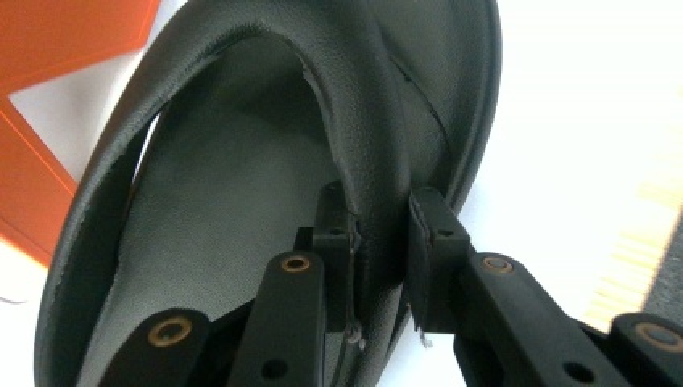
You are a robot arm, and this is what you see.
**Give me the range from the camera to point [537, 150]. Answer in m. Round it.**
0.16

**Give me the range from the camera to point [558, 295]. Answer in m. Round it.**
0.16

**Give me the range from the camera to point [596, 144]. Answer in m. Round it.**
0.16

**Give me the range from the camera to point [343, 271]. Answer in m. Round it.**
0.08

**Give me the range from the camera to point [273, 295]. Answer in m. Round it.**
0.06

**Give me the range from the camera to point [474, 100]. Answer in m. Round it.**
0.12

